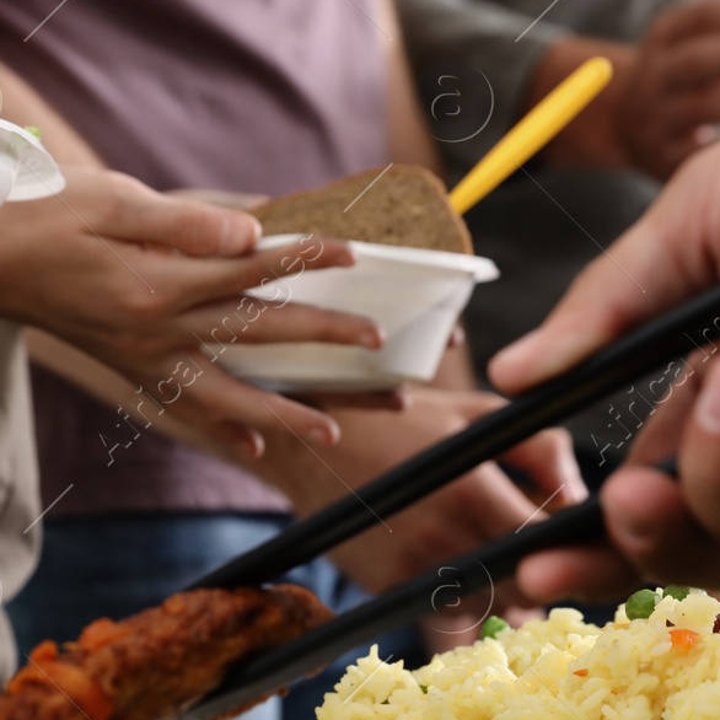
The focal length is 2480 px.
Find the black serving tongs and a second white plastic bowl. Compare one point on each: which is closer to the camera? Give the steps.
Black serving tongs: pixel (598, 383), depth: about 68.4 cm
Second white plastic bowl: pixel (370, 294), depth: about 81.2 cm
Compare the depths: 68.4 < 81.2
Closer: black serving tongs
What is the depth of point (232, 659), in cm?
73.2
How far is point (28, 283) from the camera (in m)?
0.85
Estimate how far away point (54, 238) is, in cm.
84.3
